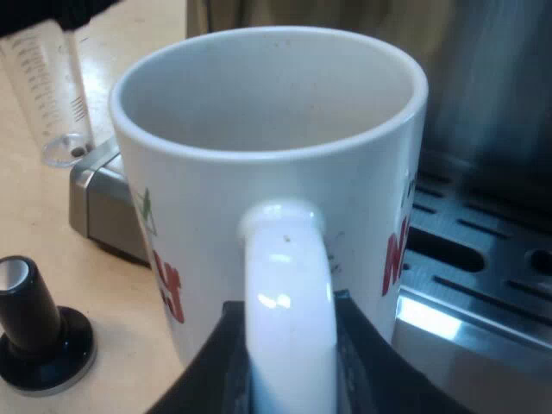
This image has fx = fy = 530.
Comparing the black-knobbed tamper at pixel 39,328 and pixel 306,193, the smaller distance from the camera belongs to pixel 306,193.
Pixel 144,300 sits 32.1 centimetres from the camera.
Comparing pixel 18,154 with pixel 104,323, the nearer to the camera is pixel 104,323.
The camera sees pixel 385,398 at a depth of 7.1 centimetres.
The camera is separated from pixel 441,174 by 33.1 centimetres.
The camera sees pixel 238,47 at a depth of 17.3 centimetres.
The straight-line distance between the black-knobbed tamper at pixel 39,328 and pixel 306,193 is 20.1 centimetres.
